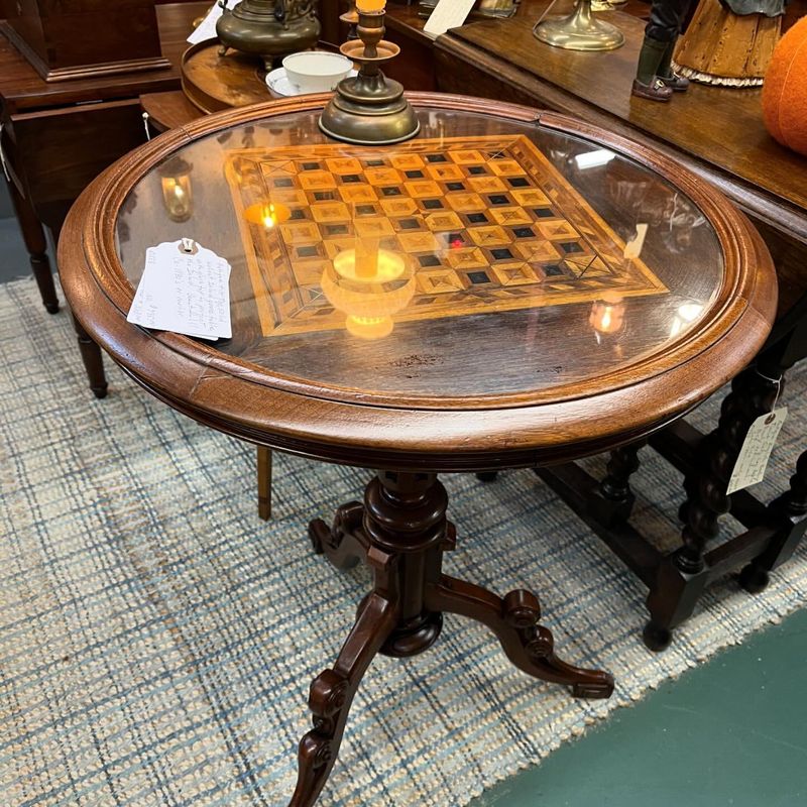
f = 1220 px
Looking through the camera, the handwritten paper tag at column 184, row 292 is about 1.14 m away.
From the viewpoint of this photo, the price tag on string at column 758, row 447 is 1.45 m away.
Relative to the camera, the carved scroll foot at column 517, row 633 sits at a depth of 1.46 m.
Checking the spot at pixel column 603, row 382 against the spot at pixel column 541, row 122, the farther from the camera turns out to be the spot at pixel column 541, row 122.
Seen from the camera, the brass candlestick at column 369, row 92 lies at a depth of 1.39 m.
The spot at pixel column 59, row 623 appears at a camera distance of 1.59 m.
